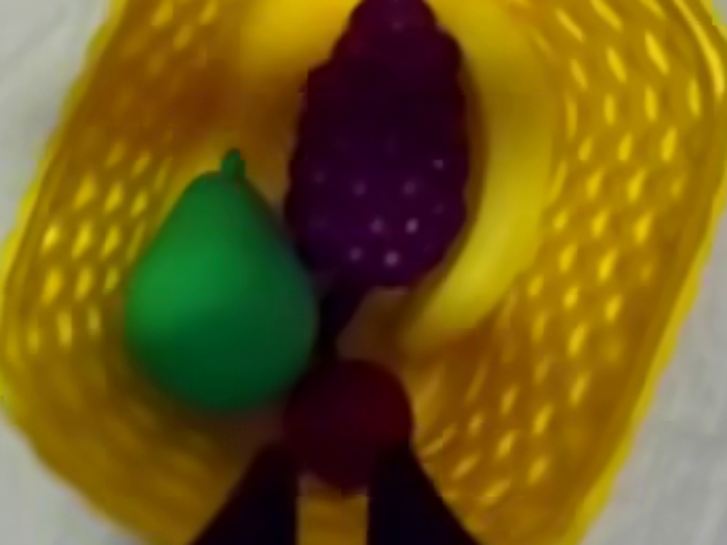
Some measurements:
What's the straight distance from the yellow basket near column 603, row 78 over to the green pear near column 220, row 301? Use millimeters. Answer: 154 mm.
How wide is the green pear, so I know how far to open the claw? Use millimeters. Answer: 60 mm.
Given the yellow basket and the green pear, return the one closer to the camera. Answer: The green pear.
